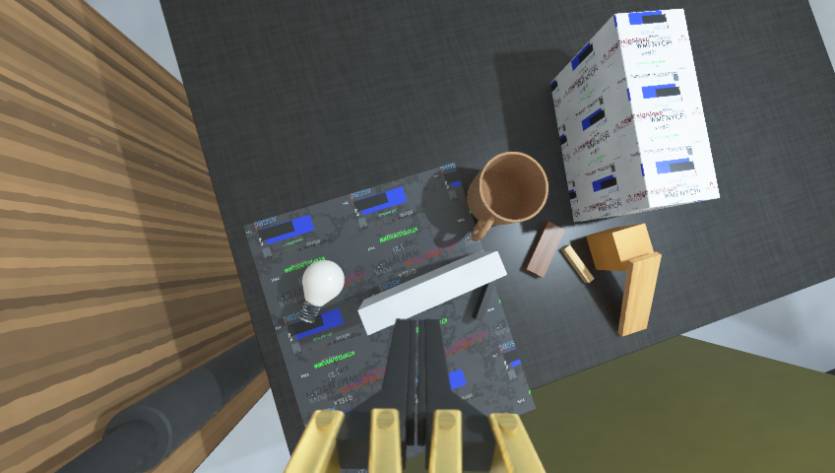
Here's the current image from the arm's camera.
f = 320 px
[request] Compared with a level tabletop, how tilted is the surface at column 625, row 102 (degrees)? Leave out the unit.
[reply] 89
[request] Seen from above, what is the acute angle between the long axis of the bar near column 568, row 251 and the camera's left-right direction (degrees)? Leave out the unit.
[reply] 54
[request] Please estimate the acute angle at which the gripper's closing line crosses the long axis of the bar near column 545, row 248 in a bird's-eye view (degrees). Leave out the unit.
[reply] 64
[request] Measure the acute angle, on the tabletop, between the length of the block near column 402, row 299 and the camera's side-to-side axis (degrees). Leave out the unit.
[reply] 23
